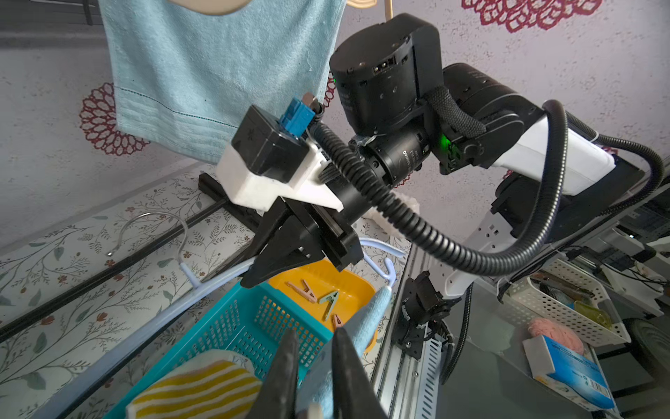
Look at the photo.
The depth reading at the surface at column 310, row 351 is four hundred twenty-three millimetres.
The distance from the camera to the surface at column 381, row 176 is one hundred ninety-three millimetres.
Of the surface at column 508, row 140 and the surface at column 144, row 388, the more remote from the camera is the surface at column 144, row 388.
